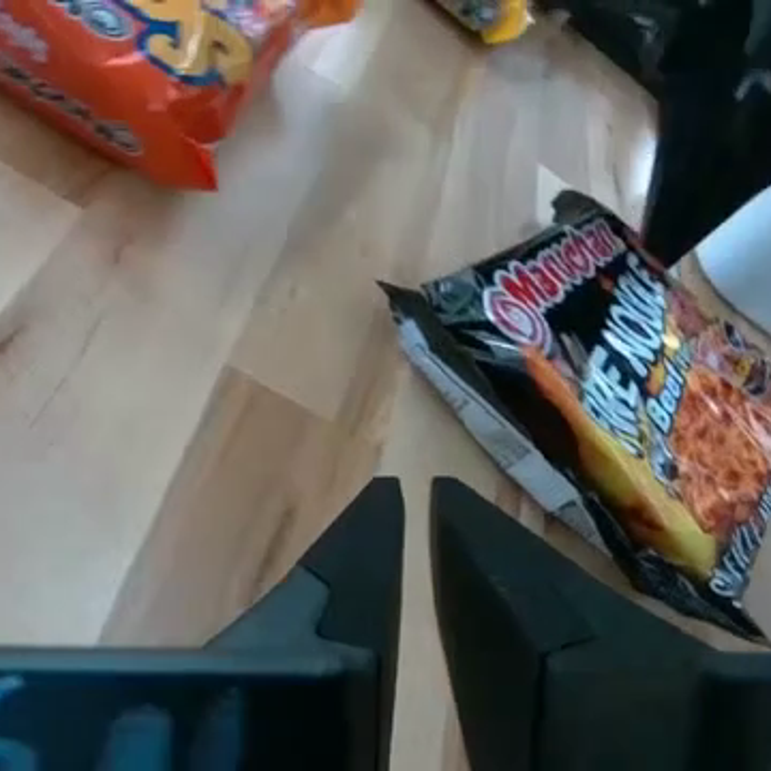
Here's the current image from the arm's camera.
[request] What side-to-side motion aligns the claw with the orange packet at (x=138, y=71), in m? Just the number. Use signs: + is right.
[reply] -0.057
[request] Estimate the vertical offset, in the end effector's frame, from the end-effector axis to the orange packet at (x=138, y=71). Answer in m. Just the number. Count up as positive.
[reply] 0.069
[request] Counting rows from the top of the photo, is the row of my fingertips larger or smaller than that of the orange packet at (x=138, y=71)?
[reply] larger
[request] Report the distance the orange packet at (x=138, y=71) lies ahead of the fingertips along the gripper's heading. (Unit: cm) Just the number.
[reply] 6.4
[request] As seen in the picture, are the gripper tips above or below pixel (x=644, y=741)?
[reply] above
